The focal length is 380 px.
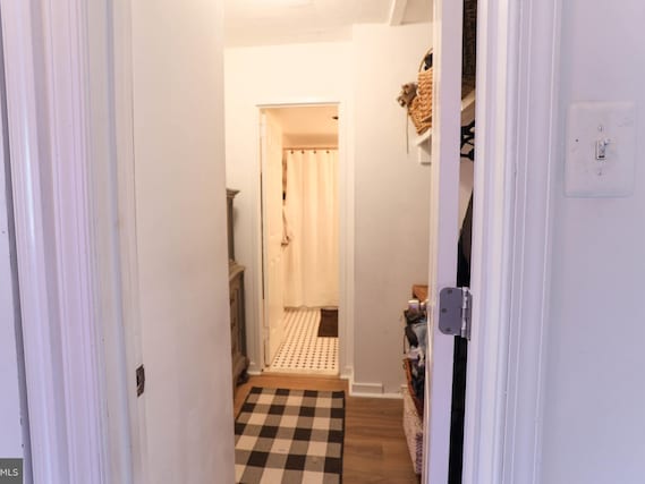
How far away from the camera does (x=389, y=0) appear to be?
212cm

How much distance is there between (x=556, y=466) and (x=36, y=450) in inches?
33.0

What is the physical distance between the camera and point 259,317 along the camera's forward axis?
2.94m

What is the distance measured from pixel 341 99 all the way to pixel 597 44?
2284mm

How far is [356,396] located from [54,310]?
7.80 ft

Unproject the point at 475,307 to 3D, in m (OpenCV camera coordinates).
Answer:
(0.27, 0.11, 0.67)

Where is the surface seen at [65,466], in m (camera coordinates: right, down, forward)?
(-0.43, 0.37, 0.61)

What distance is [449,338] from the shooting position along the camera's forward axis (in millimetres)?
770

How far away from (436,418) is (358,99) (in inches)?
83.5

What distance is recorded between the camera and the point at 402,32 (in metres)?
2.42

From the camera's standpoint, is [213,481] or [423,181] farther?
[423,181]

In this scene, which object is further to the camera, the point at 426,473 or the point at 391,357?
the point at 391,357

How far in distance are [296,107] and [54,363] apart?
2489mm

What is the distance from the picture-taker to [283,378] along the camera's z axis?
9.60 feet

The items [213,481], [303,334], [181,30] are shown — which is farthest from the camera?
[303,334]

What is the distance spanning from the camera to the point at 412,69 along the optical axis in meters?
2.45

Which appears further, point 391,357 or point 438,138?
point 391,357

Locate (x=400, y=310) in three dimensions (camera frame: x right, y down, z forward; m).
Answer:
(0.53, 0.47, 2.62)

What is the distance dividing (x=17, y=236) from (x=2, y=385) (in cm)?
25

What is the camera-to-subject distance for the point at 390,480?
6.11ft

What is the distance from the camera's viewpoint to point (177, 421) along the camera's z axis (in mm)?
1025

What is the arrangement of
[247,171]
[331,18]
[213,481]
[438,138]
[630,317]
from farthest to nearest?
[247,171]
[331,18]
[213,481]
[438,138]
[630,317]

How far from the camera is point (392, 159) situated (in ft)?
8.25
